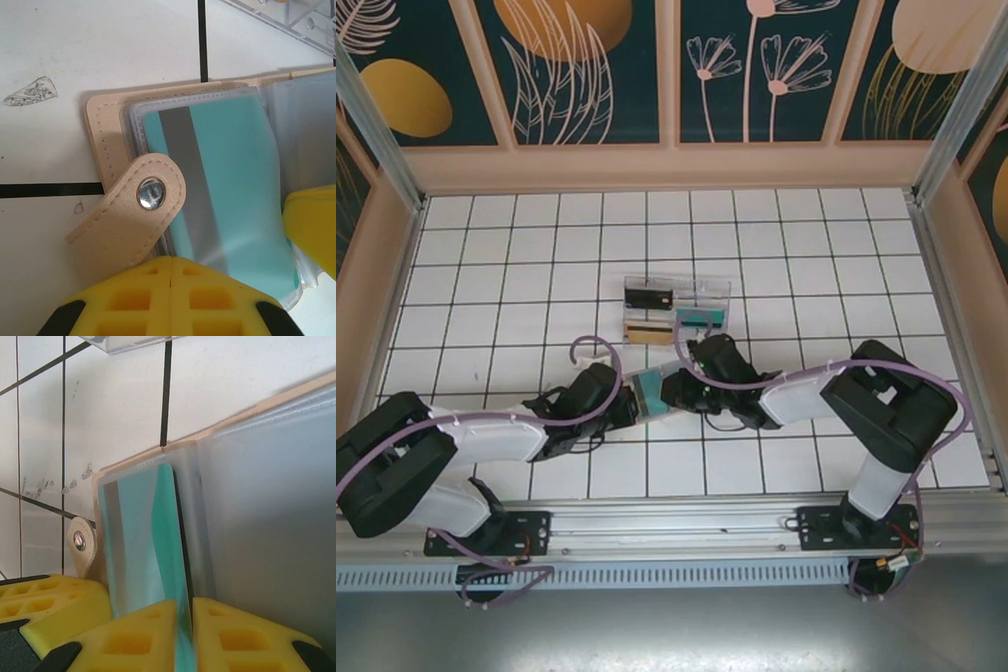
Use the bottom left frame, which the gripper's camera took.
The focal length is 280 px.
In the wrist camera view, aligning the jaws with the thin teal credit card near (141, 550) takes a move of 1.8 cm to the left and 0.4 cm up.
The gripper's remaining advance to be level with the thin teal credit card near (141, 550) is 3.1 cm.
